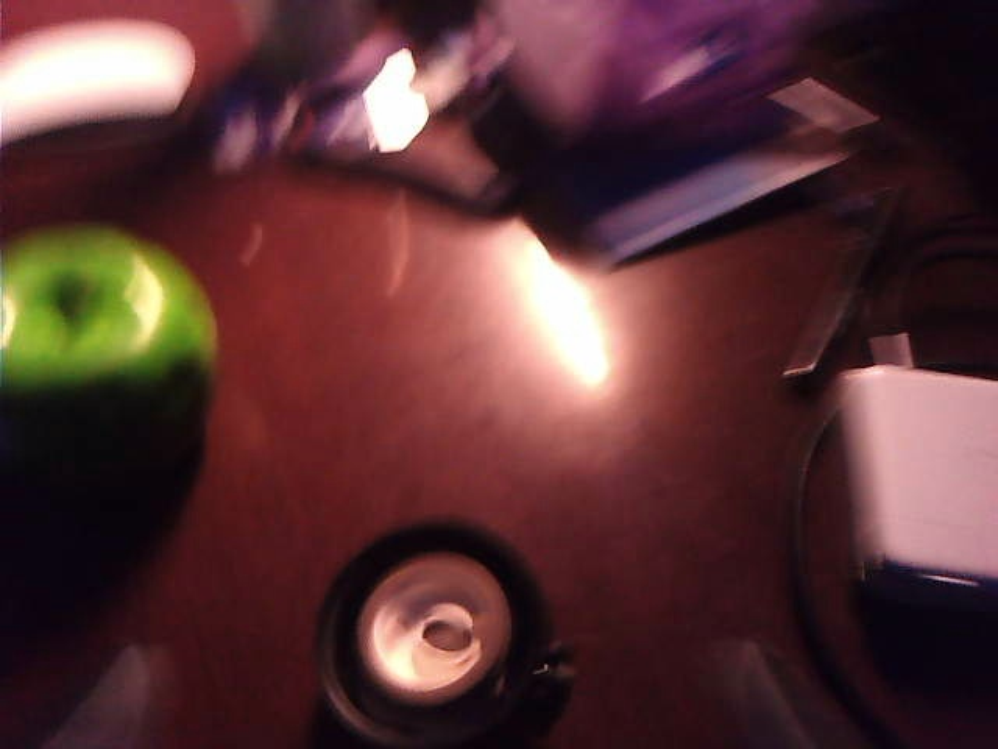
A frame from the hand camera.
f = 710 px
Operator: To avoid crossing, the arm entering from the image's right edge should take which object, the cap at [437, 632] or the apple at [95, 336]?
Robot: the cap
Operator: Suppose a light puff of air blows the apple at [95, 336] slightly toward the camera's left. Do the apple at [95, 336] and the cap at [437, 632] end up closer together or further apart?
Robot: further apart
